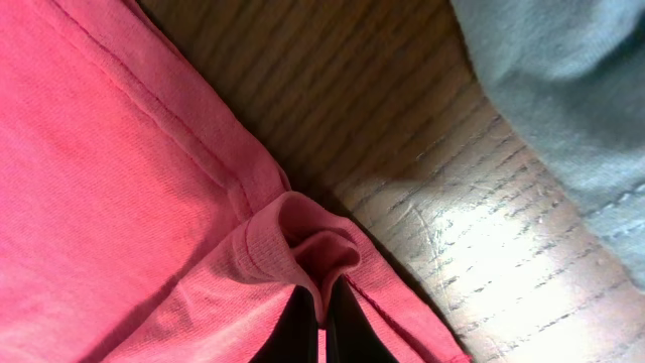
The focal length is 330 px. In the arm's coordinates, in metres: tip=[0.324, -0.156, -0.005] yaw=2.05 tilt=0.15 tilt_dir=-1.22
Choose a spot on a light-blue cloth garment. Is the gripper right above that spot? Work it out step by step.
Light-blue cloth garment: pixel (556, 49)
Where the gripper would land: (322, 283)
Gap right in the image ≈ 0.044 m
Gap up in the image ≈ 0.068 m
Image right, in the arm's axes = (cos(yaw), sin(yaw)) = (cos(2.05), sin(2.05)) = (-0.461, 0.887)
Image up, in the arm's axes = (-sin(yaw), cos(yaw)) = (-0.887, -0.461)
Move = gap right · image right + gap up · image up = 0.044 · (-0.461, 0.887) + 0.068 · (-0.887, -0.461) = (-0.081, 0.008) m
Target = tip + move = (0.324, -0.156) + (-0.081, 0.008) = (0.243, -0.148) m
Distance to move = √((-0.081)² + 0.008²) = 0.081 m
Lined up (within 0.02 m)? 0.081 ≥ 0.02, so no
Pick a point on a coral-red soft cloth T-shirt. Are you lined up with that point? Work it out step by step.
Coral-red soft cloth T-shirt: pixel (164, 241)
Where the gripper would land: (322, 283)
Gap right in the image ≈ -0.051 m
Gap up in the image ≈ 0.010 m
Image right, in the arm's axes = (cos(yaw), sin(yaw)) = (cos(2.05), sin(2.05)) = (-0.461, 0.887)
Image up, in the arm's axes = (-sin(yaw), cos(yaw)) = (-0.887, -0.461)
Move = gap right · image right + gap up · image up = -0.051 · (-0.461, 0.887) + 0.010 · (-0.887, -0.461) = (0.015, -0.050) m
Target = tip + move = (0.324, -0.156) + (0.015, -0.050) = (0.339, -0.206) m
Distance to move = √(0.015² + (-0.050)²) = 0.052 m
Lined up (within 0.02 m)? 0.052 ≥ 0.02, so no
